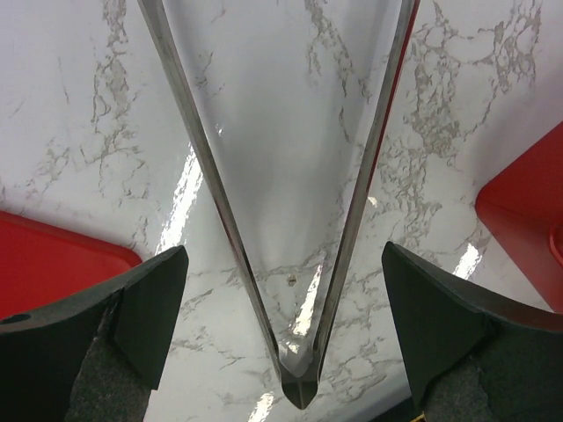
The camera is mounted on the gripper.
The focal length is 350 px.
Please determine how far apart the point at (303, 45) and the point at (130, 301) are. In meters, please. Leave out the unit.
0.136
Please determine how far apart the point at (375, 339) and the point at (303, 204) are. In meters, please. Leave out the unit.
0.093
Please determine how far apart the point at (526, 368) and the point at (210, 302) are. In meters, please. Leave out the unit.
0.162
Give me the range from the camera to the point at (303, 204). In meters, please. Leave out the unit.
0.184
Of the point at (130, 301) and the point at (526, 368), which has the smaller depth?
point at (526, 368)
